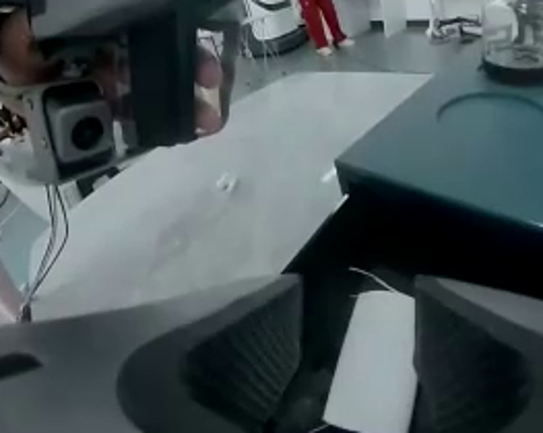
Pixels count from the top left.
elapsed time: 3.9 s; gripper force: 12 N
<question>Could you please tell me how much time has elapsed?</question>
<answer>The elapsed time is 3.9 s.</answer>
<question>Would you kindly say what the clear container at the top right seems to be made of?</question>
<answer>Glass or clear plastic</answer>
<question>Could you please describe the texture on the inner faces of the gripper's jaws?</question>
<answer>Fine ridges or ribbing</answer>
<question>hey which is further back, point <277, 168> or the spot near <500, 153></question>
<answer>point <277, 168></answer>
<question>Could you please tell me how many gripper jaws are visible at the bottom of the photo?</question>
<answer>Two jaws</answer>
